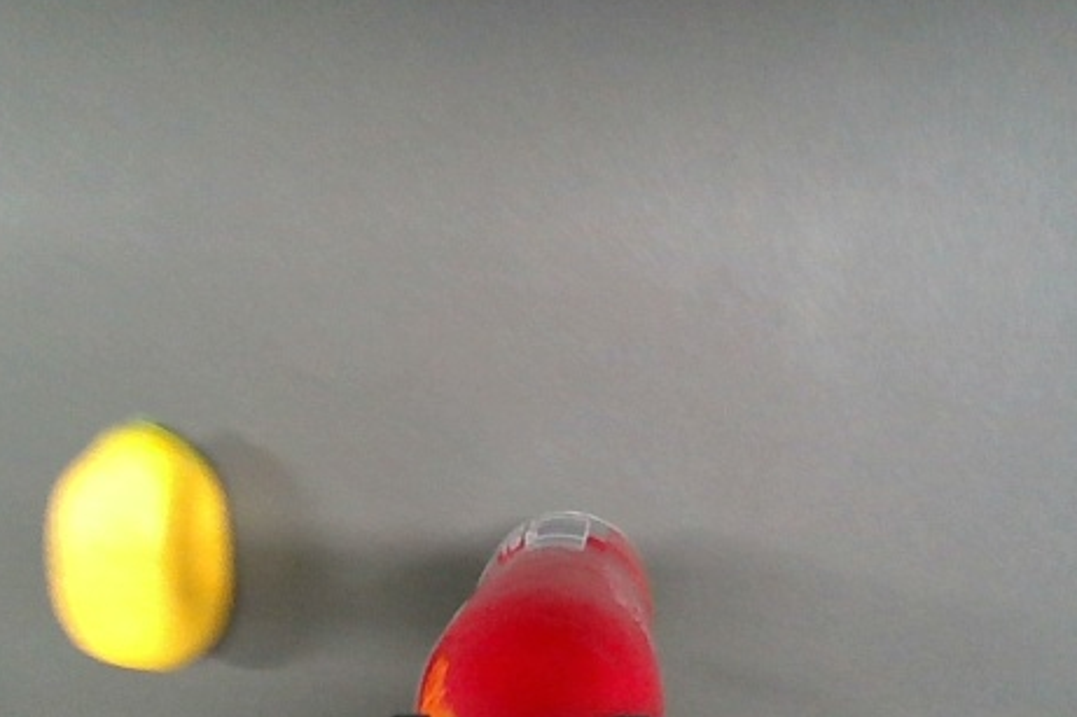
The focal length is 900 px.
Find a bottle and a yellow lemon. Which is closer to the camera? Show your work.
Bottle: at (545, 657), depth ~ 15.9 cm
Yellow lemon: at (141, 573), depth ~ 29.4 cm
Depths: 15.9 < 29.4
Closer: bottle
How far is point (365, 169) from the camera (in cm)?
32.4
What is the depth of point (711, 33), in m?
0.311
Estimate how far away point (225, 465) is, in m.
0.337
